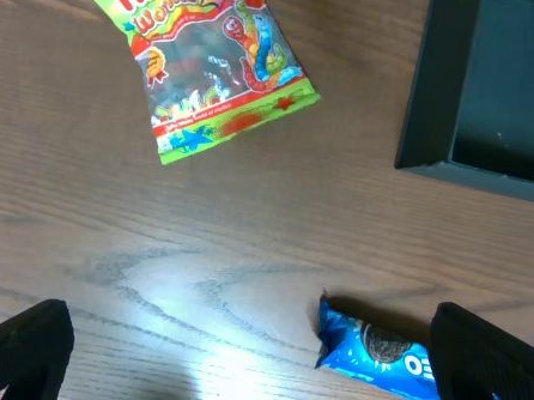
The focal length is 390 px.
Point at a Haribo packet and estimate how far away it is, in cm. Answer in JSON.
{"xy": [226, 82], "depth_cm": 31.0}
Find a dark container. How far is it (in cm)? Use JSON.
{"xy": [516, 123], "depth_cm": 34.7}
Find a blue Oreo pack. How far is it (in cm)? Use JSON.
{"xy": [365, 352], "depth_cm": 30.1}
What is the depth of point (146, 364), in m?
0.335
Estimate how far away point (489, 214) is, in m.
0.349
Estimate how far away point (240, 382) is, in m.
0.338
